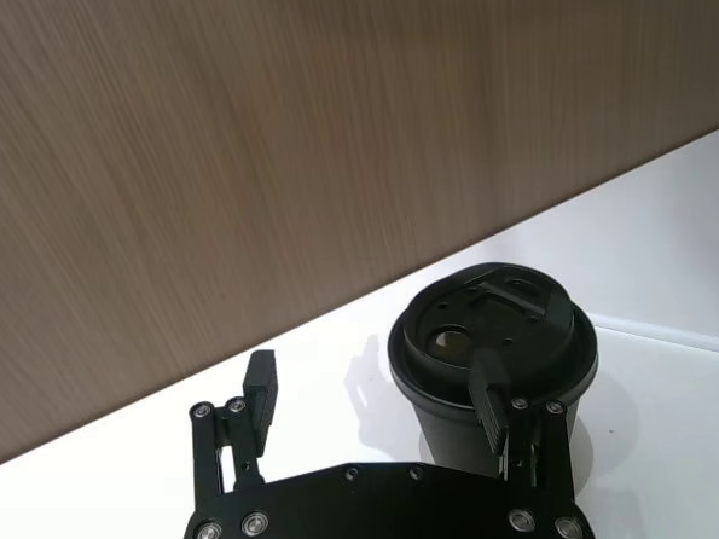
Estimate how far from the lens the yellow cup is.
This image doesn't seem to have a yellow cup in it.
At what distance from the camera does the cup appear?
The depth of the cup is 191 mm.
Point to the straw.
I'd need a view that shows the straw, and this one doesn't.
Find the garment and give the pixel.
I can't find the garment in this picture.
